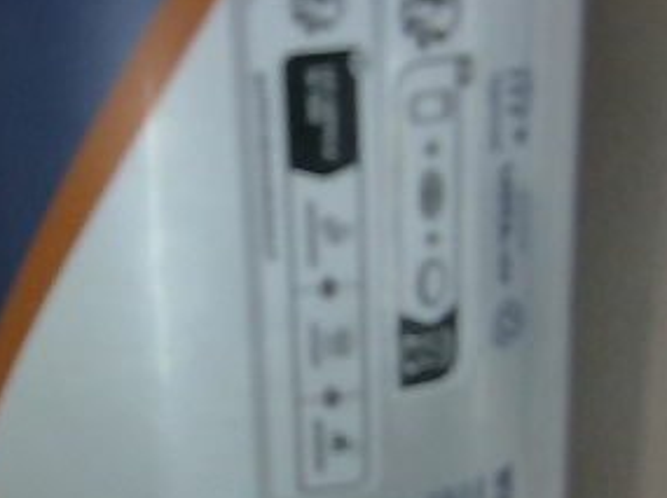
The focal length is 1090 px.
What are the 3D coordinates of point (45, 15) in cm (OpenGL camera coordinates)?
(-2.4, 2.0, -9.0)

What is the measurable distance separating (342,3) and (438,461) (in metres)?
0.043

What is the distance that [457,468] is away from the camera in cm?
10.5

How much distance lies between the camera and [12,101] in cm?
9.4

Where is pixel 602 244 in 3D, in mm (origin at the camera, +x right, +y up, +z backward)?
(43, 1, -182)

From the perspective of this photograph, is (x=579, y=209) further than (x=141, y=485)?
Yes

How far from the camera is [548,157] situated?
106 mm

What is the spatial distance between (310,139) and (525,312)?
3.0 cm

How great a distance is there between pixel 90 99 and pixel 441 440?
45 millimetres

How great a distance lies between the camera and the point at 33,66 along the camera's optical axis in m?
0.092

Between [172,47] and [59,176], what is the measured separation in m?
0.016

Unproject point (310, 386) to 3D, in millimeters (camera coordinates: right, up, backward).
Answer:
(-2, -12, -97)

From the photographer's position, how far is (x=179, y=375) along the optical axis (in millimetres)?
96

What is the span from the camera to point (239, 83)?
0.291ft

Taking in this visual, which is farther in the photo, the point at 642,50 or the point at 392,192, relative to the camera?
the point at 642,50

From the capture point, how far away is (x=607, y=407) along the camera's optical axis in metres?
0.189

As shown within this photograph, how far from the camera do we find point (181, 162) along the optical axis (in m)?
0.091

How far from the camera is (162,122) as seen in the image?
90 millimetres

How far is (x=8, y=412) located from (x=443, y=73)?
0.173 ft

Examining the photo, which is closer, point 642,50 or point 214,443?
point 214,443
